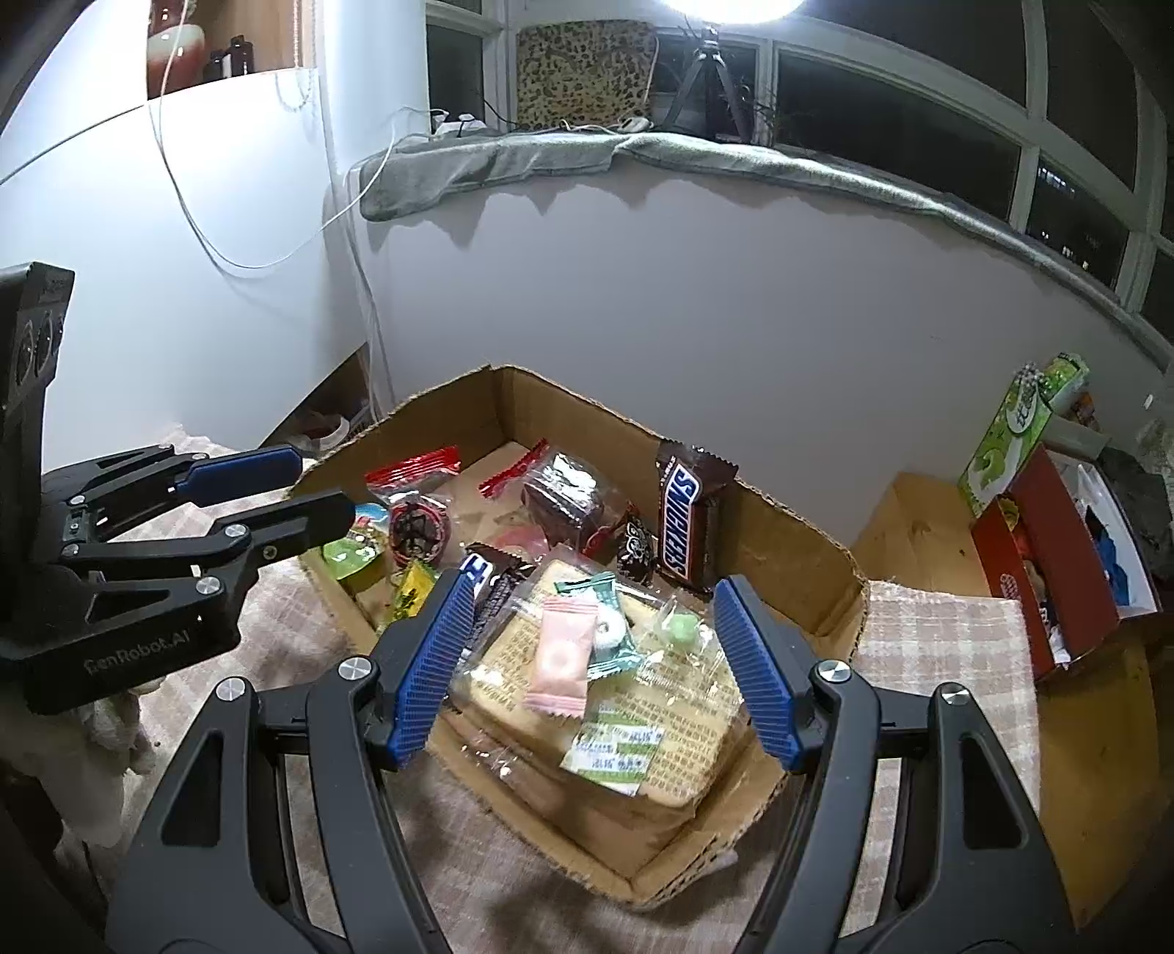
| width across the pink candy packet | 0.020 m. |
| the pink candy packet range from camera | 0.169 m. |
